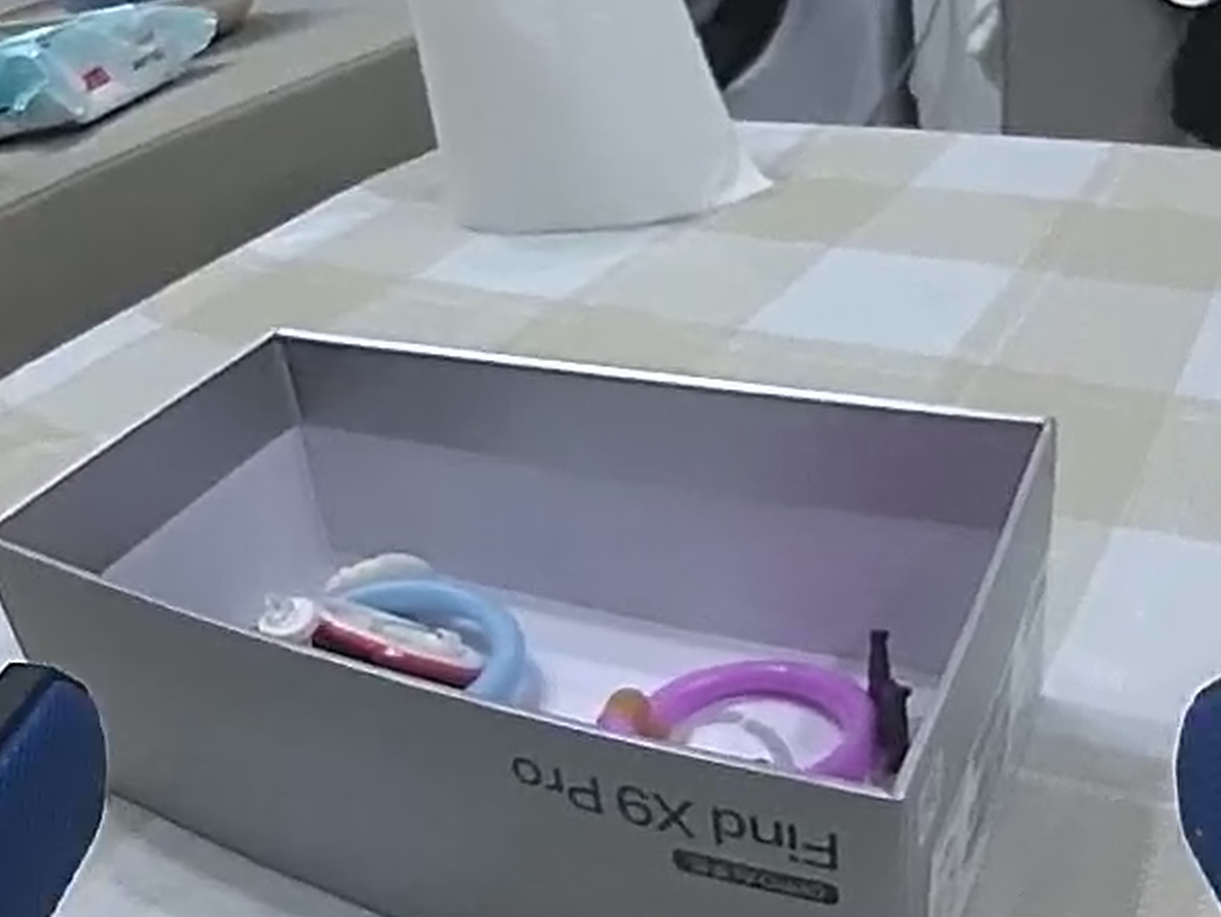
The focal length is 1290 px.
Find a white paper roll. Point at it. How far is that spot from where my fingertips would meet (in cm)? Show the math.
Where the fingertips would meet: pixel (659, 660), depth ≈ 12.9 cm
White paper roll: pixel (569, 88), depth ≈ 51.1 cm
Forward = object depth - fingertip depth = 51.1 - 12.9 = 38.2 cm
Right of the fingertips ≈ -3.3 cm
Down from the fingertips ≈ -12.4 cm
Straight-line distance = √(forward² + right² + down²) = √(38.2² + (-3.3)² + (-12.4)²) = 40.3 cm
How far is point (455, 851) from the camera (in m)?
0.186
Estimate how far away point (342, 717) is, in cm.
18.3
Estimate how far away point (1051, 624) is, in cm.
26.5
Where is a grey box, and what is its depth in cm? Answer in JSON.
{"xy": [663, 519], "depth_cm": 26.5}
